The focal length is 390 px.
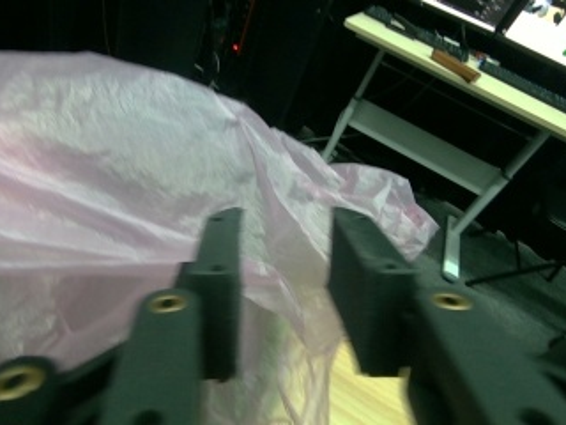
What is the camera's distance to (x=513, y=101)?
1.29m

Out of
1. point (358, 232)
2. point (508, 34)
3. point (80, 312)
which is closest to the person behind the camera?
point (358, 232)

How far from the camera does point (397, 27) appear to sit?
145.1 cm

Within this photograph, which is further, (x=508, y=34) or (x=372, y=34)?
(x=508, y=34)

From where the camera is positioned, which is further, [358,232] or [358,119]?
[358,119]

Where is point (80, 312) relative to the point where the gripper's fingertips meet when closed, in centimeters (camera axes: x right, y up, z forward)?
(-8.1, -3.3, 3.4)

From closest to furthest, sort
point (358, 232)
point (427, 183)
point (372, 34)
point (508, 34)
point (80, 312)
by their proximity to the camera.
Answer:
point (358, 232) < point (80, 312) < point (372, 34) < point (508, 34) < point (427, 183)

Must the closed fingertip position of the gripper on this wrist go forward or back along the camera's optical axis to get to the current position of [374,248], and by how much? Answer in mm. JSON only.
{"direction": "back", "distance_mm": 27}

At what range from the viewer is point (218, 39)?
1811mm

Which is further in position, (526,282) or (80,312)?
(526,282)

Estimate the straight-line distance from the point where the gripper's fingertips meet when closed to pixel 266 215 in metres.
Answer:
0.06

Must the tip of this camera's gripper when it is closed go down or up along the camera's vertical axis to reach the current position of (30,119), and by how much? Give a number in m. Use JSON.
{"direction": "up", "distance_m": 0.050}

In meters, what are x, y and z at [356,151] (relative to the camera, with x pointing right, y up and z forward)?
(0.403, 0.338, 2.167)

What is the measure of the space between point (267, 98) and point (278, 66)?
0.17 meters

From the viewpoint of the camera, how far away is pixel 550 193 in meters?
1.66

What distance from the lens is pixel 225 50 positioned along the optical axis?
1.89m

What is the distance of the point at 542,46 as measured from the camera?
5.030 ft

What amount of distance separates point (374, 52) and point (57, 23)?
128.8 centimetres

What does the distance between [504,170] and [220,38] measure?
1.43 meters

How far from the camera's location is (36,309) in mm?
143

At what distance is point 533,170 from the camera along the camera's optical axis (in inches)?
71.88

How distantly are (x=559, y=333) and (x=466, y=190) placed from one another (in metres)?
0.76

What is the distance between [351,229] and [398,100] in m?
1.95

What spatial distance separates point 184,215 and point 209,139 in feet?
0.15

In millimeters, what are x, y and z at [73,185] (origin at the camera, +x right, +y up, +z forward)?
(-94, 12, 166)

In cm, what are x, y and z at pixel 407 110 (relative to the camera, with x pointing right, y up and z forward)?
(59.6, 48.9, 189.1)

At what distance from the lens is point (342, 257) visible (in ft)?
0.31
